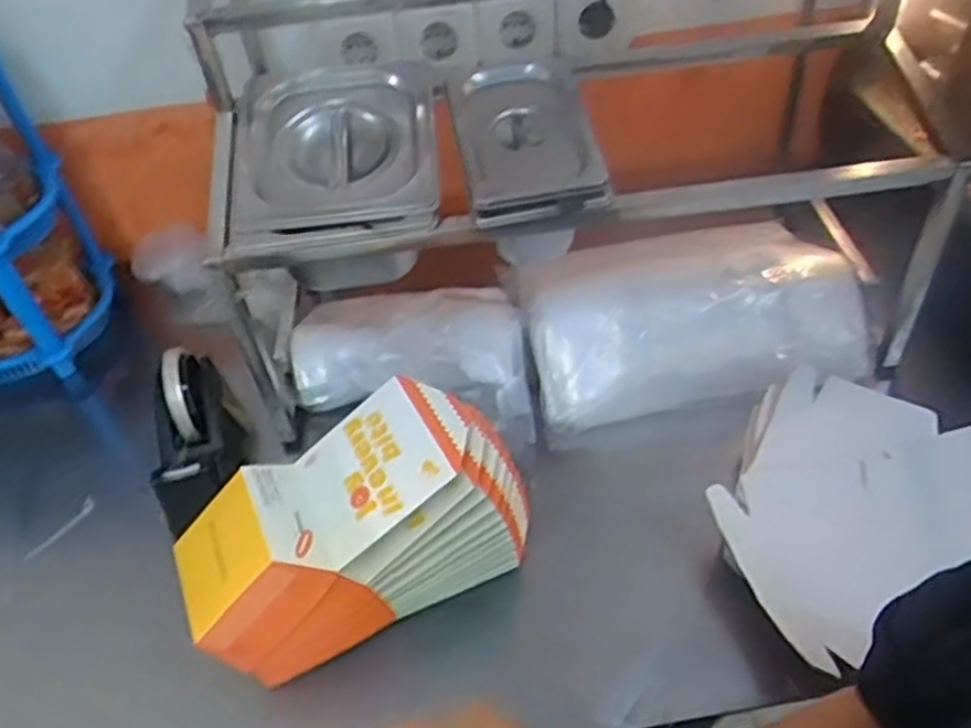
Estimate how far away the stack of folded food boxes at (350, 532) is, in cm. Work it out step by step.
Opposite edges: (186, 619), (512, 458)
Actual size ≈ 27.7 cm
Apparent size = √((512 − 186)² + (619 − 458)²) = 364 px
Focal length ≈ 790 px
Depth = focal length × actual size / apparent size = 790 × 27.7 / 364 = 60.1 cm
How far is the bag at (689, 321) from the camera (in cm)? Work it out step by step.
Opposite edges: (533, 360), (859, 284)
Actual size ≈ 33.0 cm
Apparent size = √((859 − 533)² + (360 − 284)²) = 335 px
Depth = focal length × actual size / apparent size = 790 × 33.0 / 335 = 77.8 cm
